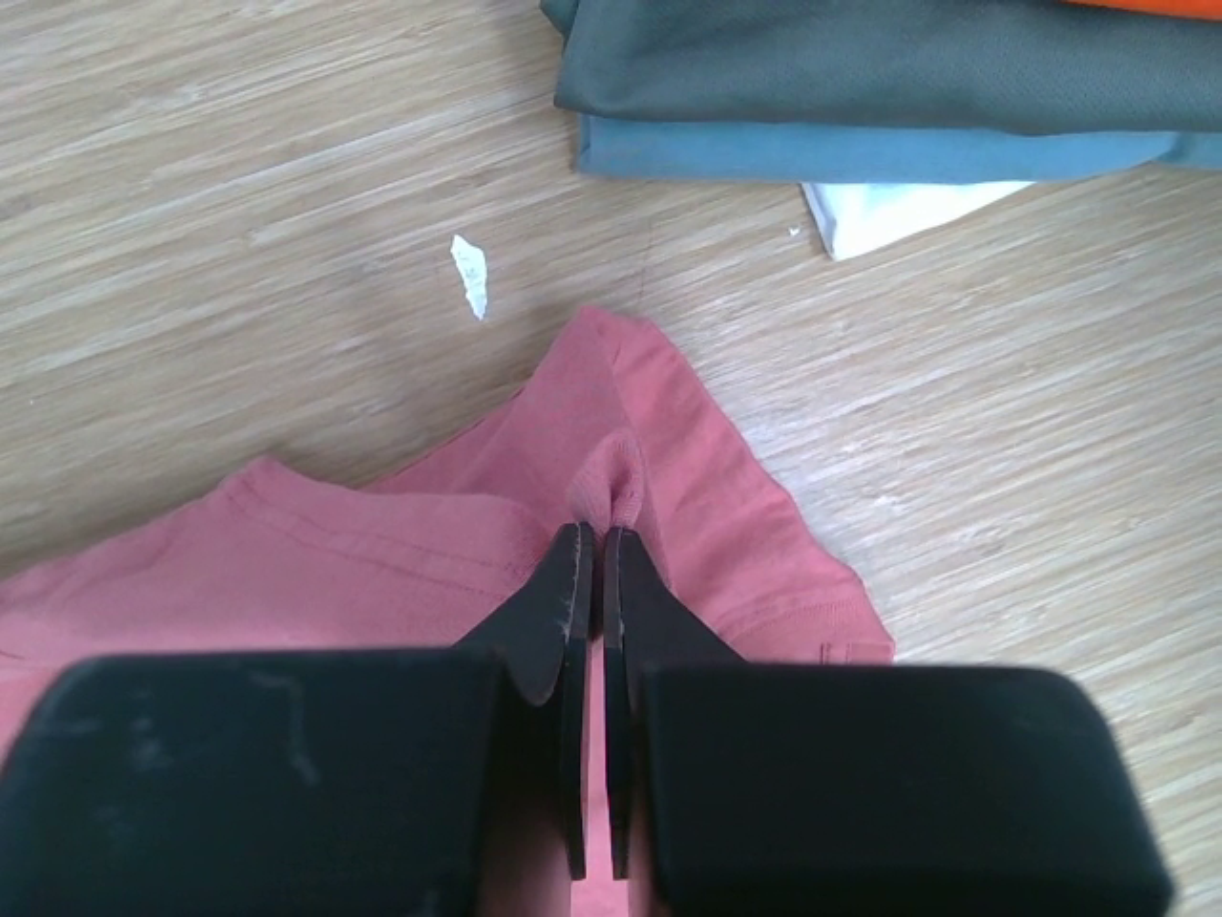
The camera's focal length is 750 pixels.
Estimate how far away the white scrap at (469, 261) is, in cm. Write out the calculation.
Physical size ≈ 2.7 cm
Opposite edges: (461, 235), (486, 309)
Size in pixels = √((486 - 461)² + (309 - 235)²) = 78 px
Depth = focal length × physical size / size in pixels = 750 × 2.7 / 78 = 26.0 cm
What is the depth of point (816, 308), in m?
0.276
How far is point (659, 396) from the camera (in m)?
0.267
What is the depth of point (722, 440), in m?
0.267
